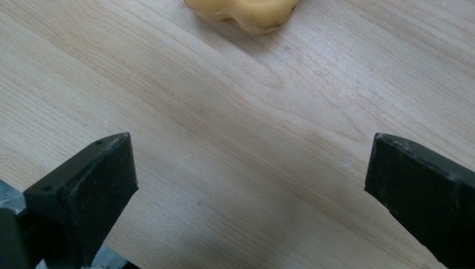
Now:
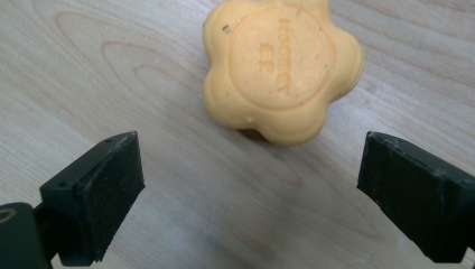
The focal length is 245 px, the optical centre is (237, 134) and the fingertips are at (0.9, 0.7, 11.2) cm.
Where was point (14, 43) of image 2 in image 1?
out of view
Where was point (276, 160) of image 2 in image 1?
[256, 62]
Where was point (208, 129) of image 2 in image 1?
[186, 32]
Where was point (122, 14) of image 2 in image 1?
out of view
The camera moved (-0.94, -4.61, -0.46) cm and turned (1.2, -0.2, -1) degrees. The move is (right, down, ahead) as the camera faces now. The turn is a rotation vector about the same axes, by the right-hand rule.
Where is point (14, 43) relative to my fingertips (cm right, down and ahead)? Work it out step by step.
In image 1: out of view, so can't triangulate
Depth ≈ 13.1 cm
Right of the camera ≈ -12.1 cm
Down from the camera ≈ -4.9 cm
Offset = (right, down, depth) − fingertips = (-12.1, -4.9, 13.1) − (0.9, 0.7, 11.2) = (-13.0, -5.6, 1.9) cm
Between the fingers? no
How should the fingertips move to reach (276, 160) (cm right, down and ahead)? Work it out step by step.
In image 1: (256, 62)
Lens distortion: small
With the camera's turn undone = (256, 62) rotated by (-1.2, 0.2, 1) degrees = (258, 68)
Disparity in y = 68 − 160 = -92 px
Pixels from centre = 68 − 134 = -66 px
Depth = (focal length × move down − pixels from centre × move ahead) / disparity = (245 × (-4.61) − (-66) × (-0.46)) / (-92) = (-1129.45 − 30.36) / (-92) = -1159.81 / (-92) = 12.6 cm
Right of the camera = (x − centre x) × depth / focal length = (276 − 237) × 12.6 / 245 = 2.0 cm
Down from the camera = (y − centre y) × depth / focal length = (160 − 134) × 12.6 / 245 = 1.3 cm
Offset = (right, down, depth) − fingertips = (2.0, 1.3, 12.6) − (0.9, 0.7, 11.2) = (1.1, 0.6, 1.4) cm
Between the fingers? maybe
